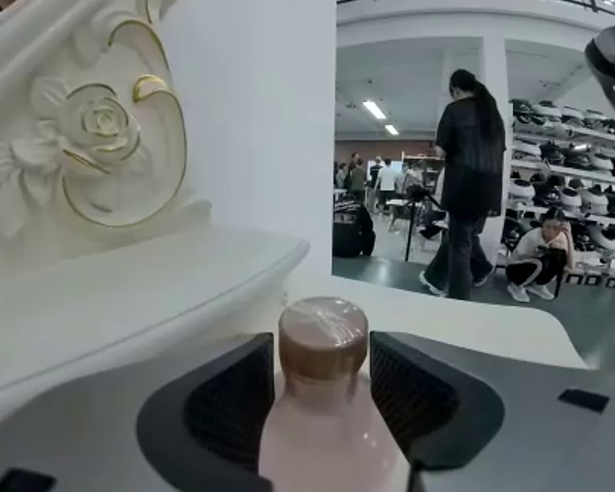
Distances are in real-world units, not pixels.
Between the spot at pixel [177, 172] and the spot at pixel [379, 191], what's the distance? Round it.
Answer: About 427 cm.
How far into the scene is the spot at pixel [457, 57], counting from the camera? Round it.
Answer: I'd say 174 cm.
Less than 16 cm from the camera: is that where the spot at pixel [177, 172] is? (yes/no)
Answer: No
